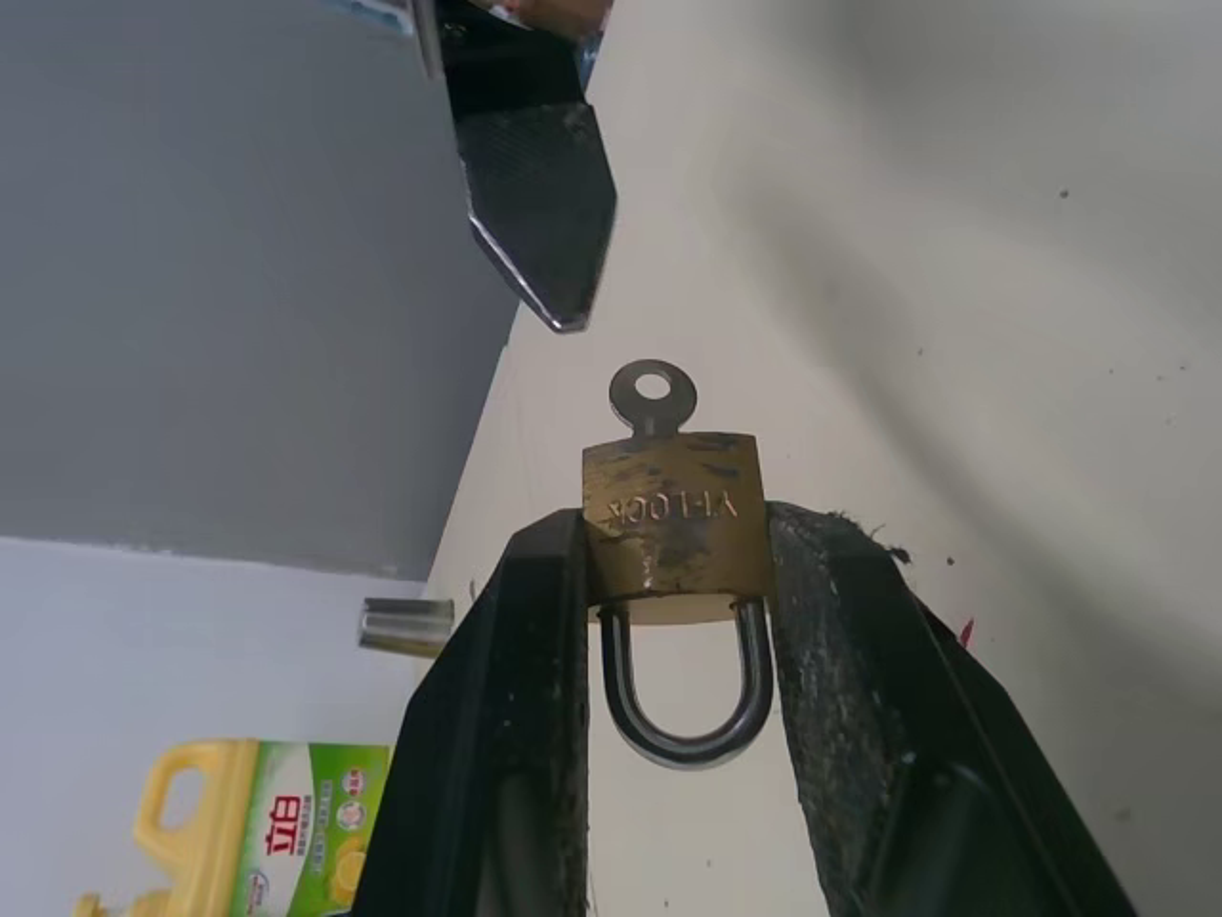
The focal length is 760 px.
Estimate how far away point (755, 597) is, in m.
0.09
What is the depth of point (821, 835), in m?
0.08
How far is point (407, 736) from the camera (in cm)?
6.5
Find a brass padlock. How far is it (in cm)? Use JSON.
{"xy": [676, 511], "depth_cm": 9.4}
